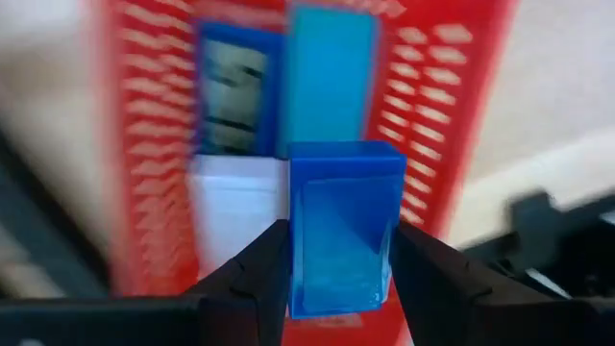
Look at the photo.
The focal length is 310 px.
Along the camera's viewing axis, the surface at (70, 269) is 16.1cm out.
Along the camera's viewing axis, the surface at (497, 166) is 17.1cm out.
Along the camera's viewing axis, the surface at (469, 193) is 17.6cm out.
